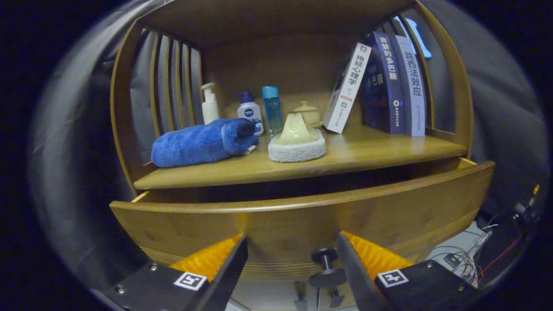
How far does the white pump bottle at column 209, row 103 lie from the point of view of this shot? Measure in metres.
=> It's about 0.431 metres away.
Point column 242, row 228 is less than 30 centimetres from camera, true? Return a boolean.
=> True
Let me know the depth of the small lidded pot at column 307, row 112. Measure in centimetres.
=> Around 41.0 centimetres.
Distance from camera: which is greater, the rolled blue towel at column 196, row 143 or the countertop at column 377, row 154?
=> the rolled blue towel
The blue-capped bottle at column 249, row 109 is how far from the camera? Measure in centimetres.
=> Roughly 45.6 centimetres from the viewpoint.
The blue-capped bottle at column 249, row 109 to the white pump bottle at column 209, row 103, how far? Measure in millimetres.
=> My estimate is 109 millimetres.
